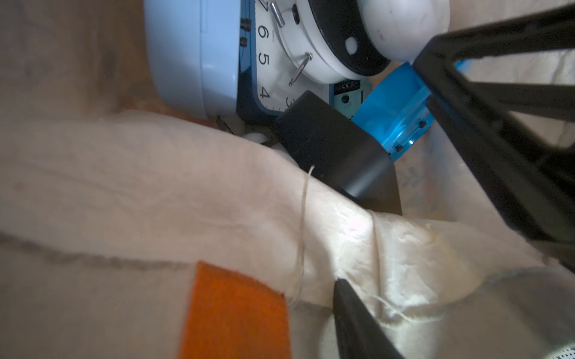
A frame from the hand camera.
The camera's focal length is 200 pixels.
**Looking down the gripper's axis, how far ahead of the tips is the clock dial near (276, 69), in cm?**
15.1 cm.

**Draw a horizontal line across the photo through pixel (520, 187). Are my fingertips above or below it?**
Below.

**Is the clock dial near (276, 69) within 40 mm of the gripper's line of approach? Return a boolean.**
False

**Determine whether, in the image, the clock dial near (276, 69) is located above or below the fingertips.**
Above.

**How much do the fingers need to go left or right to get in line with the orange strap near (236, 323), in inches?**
Left 0.7 in.

